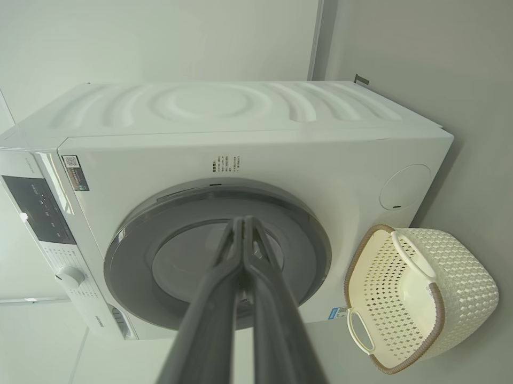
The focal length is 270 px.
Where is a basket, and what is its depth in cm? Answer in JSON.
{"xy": [405, 291], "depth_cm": 64.7}
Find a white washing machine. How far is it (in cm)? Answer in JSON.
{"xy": [137, 163], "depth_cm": 41.2}
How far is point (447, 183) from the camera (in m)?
0.524
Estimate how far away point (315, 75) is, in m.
1.007
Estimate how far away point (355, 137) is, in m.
0.452
